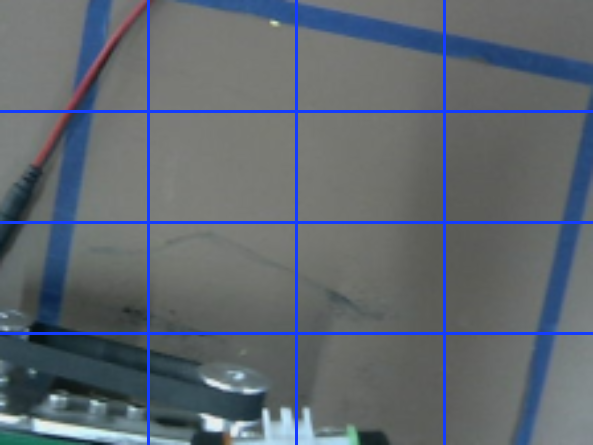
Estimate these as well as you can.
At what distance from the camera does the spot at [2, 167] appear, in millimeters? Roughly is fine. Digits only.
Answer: 278
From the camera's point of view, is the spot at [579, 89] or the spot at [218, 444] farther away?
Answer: spot at [579, 89]
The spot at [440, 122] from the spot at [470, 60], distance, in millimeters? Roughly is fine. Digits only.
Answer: 32
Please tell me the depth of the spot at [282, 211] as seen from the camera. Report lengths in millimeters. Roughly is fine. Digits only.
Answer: 303
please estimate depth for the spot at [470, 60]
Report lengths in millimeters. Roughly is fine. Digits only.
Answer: 312
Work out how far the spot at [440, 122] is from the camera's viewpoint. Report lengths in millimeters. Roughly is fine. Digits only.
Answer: 312
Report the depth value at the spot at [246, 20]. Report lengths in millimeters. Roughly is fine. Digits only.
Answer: 291
